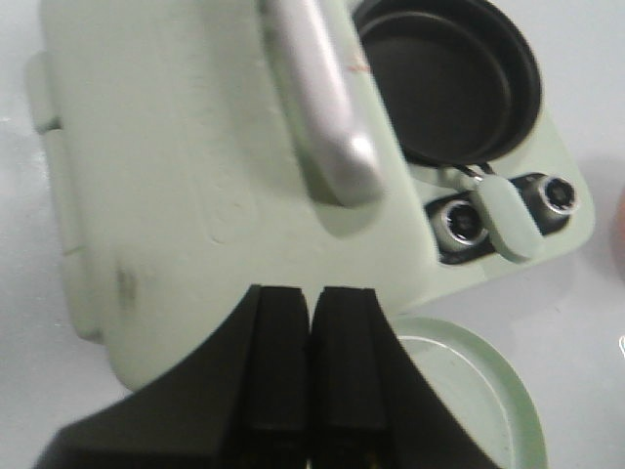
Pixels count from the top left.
[request] From where the camera is, is the spot at pixel (76, 252) the more distant one compared to the spot at pixel (94, 407)? Return a boolean.
[reply] False
[request] From where the camera is, is the spot at pixel (155, 270) the more distant one compared to the spot at pixel (252, 388)? Return a boolean.
[reply] True
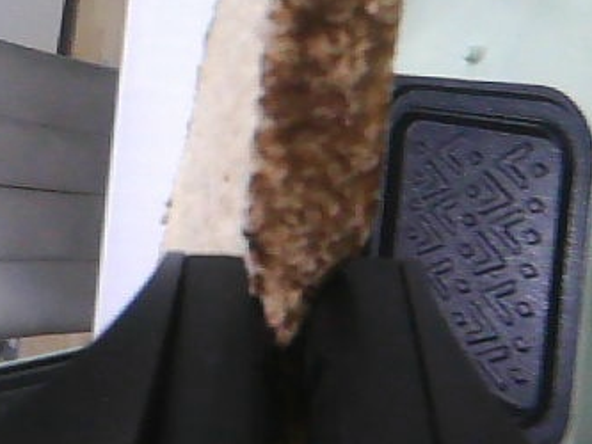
[request] From where the camera is, is the spot at pixel (475, 436) the more distant one compared to the spot at pixel (61, 311)? Return a boolean.
[reply] False
[request] From where the camera is, is the spot at pixel (25, 174) the more distant one compared to the spot at pixel (157, 84)? Return a boolean.
[reply] True
